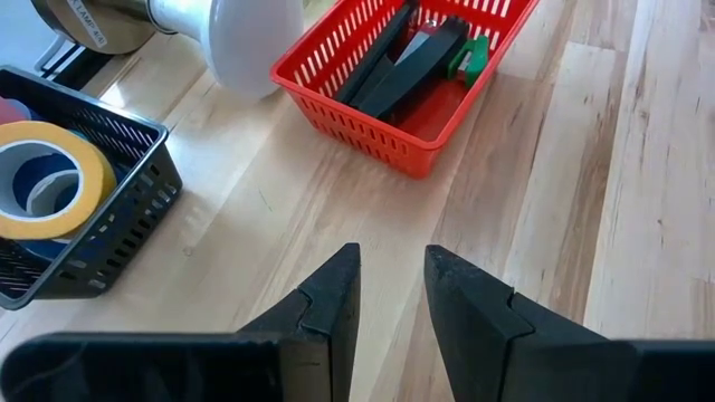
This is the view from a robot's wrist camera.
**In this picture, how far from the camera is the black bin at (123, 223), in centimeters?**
20.7

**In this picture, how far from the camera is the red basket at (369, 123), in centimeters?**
20.7

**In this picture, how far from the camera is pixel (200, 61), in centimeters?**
31.6

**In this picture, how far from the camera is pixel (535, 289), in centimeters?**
19.9

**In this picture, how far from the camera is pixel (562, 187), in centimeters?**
22.8

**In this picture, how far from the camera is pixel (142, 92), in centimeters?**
30.4

